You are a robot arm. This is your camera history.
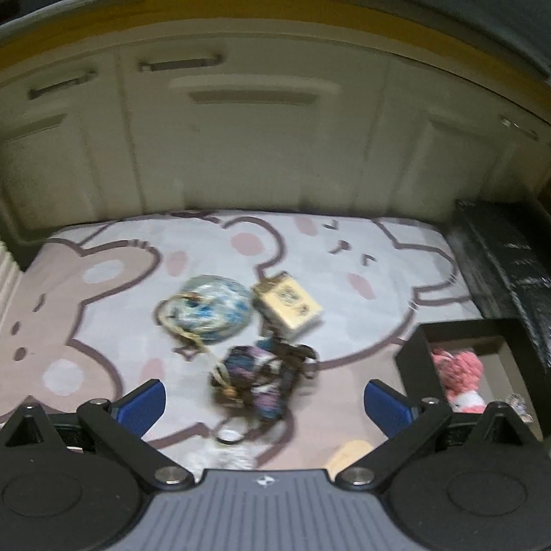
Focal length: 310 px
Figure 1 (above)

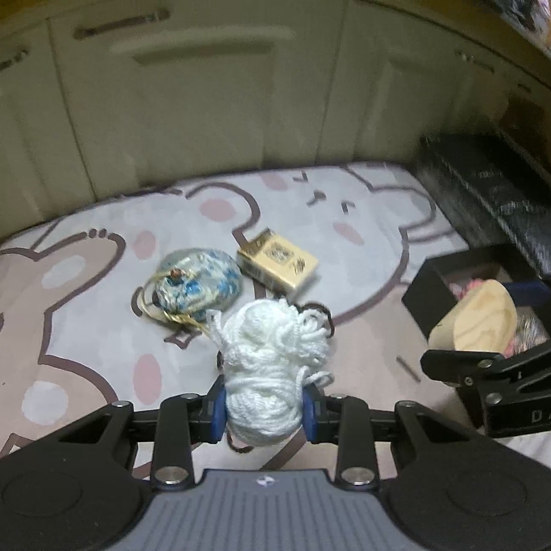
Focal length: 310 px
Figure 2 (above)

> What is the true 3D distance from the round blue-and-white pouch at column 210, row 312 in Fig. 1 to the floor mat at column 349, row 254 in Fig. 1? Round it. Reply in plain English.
The Euclidean distance from the round blue-and-white pouch at column 210, row 312 in Fig. 1 to the floor mat at column 349, row 254 in Fig. 1 measures 24 centimetres.
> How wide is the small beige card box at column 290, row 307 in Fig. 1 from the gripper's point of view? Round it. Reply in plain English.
A gripper closing on the small beige card box at column 290, row 307 in Fig. 1 needs an opening of about 8 centimetres.
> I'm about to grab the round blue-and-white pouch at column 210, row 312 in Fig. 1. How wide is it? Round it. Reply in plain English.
The estimated width of the round blue-and-white pouch at column 210, row 312 in Fig. 1 is 9 centimetres.
